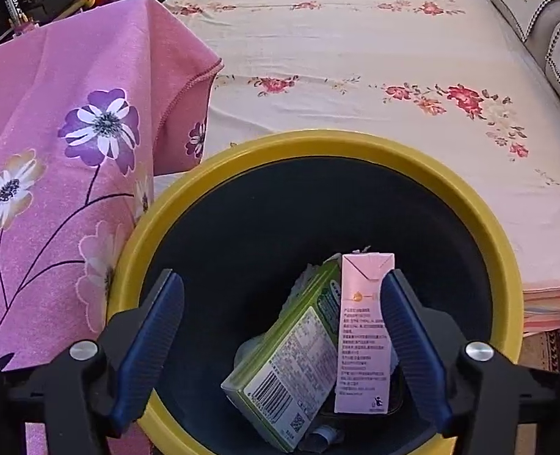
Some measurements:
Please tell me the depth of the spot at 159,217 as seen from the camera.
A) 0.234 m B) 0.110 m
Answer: A) 0.234 m
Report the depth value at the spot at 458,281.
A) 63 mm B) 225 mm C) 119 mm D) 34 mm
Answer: B) 225 mm
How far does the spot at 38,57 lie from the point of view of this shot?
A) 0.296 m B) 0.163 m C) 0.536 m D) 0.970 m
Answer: A) 0.296 m
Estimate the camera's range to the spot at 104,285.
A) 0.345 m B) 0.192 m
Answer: B) 0.192 m
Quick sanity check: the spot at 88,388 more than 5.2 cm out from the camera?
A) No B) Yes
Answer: B) Yes
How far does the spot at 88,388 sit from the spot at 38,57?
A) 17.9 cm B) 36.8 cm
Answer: B) 36.8 cm
